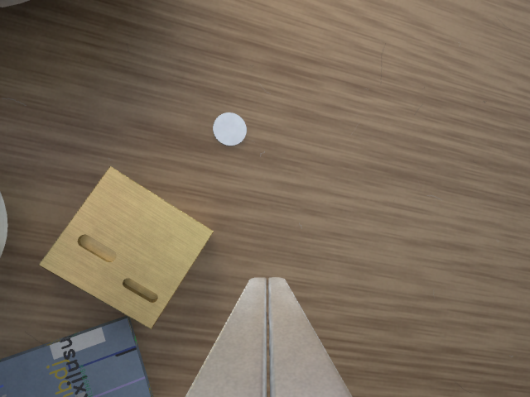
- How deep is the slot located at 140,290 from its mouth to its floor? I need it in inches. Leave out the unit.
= 0.5
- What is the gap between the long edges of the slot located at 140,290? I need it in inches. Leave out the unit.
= 0.2
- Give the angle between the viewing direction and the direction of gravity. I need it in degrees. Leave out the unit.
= 14
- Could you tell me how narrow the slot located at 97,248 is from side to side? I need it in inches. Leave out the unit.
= 0.3
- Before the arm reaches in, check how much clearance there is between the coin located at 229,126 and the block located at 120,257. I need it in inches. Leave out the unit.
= 2.2
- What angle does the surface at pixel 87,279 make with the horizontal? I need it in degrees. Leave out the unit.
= 0
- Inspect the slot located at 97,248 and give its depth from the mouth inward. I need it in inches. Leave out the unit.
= 0.3
